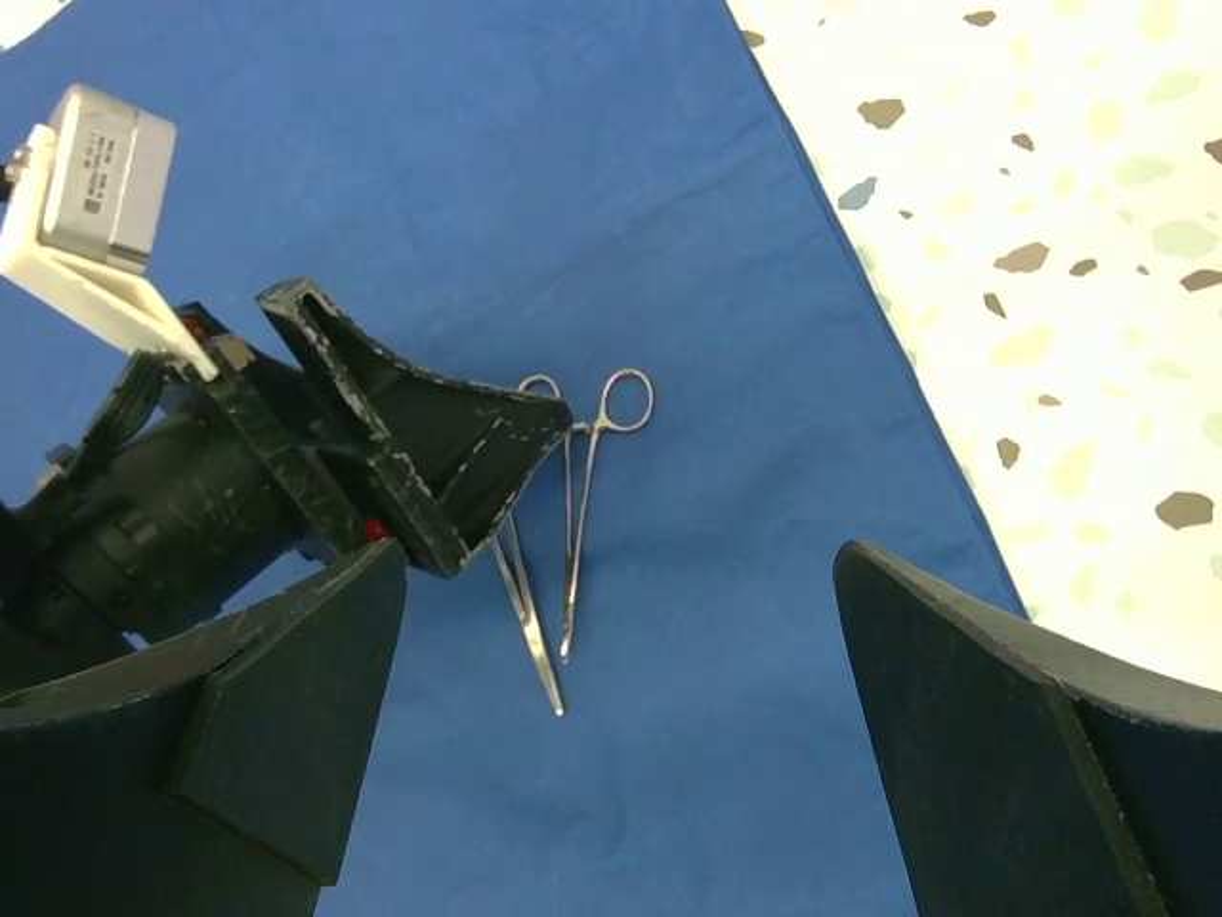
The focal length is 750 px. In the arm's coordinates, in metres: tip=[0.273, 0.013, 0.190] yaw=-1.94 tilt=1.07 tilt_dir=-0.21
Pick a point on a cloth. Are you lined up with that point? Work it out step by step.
Cloth: at (527, 186)
Going straight down, the gripper lands at: (733, 580)
Offset right in the picture ≈ -0.092 m
Offset up in the picture ≈ 0.184 m
Picture right, in the arm's axes = (cos(yaw), sin(yaw)) = (cos(-1.94), sin(-1.94)) = (-0.361, -0.933)
Picture up, in the arm's axes = (-sin(yaw), cos(yaw)) = (0.933, -0.361)
Move = offset right × picture right + offset up × picture up = -0.092 × (-0.361, -0.933) + 0.184 × (0.933, -0.361) = (0.205, 0.019) m
Goal = tip + move = (0.273, 0.013) + (0.205, 0.019) = (0.478, 0.032) m
Length of the move = √(0.205² + 0.019²) = 0.206 m
Lined up (within 0.02 m)? 0.206 ≥ 0.02, so no
